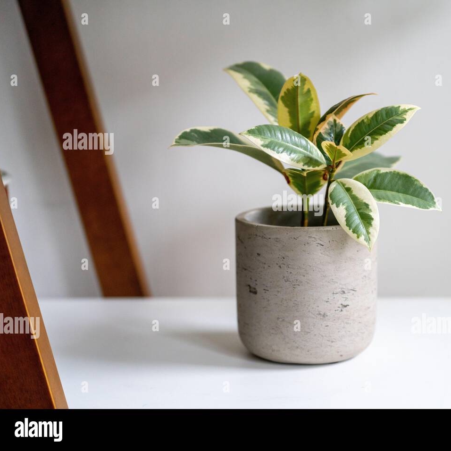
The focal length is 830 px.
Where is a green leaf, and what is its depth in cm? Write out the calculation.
Position in the image: (225, 143)
Edge pixels: (179, 133), (281, 163)
Span in pixels = sqrt((281 - 179)^2 + (163 - 133)^2) = 106 px
True span: about 10.3 cm
Distance = focal length * true span / span in pixels = 830 * 10.3 / 106 = 80.7 cm
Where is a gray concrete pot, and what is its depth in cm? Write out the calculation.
Position in the image: (302, 289)
Edge pixels: (246, 212), (352, 356)
Span in pixels = sqrt((352 - 246)^2 + (356 - 212)^2) = 179 px
True span: about 17.0 cm
Distance = focal length * true span / span in pixels = 830 * 17.0 / 179 = 78.8 cm
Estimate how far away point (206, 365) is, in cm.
81.0
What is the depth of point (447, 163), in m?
1.002
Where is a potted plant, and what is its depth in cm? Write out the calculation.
Position in the image: (304, 245)
Edge pixels: (304, 76), (312, 361)
Span in pixels = sqrt((312 - 304)^2 + (361 - 76)^2) = 285 px
True span: about 26.8 cm
Distance = focal length * true span / span in pixels = 830 * 26.8 / 285 = 78.0 cm
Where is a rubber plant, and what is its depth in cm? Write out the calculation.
Position in the image: (321, 148)
Edge pixels: (226, 70), (439, 208)
Span in pixels = sqrt((439 - 226)^2 + (208 - 70)^2) = 254 px
True span: about 23.6 cm
Distance = focal length * true span / span in pixels = 830 * 23.6 / 254 = 77.1 cm
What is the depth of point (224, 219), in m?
1.049
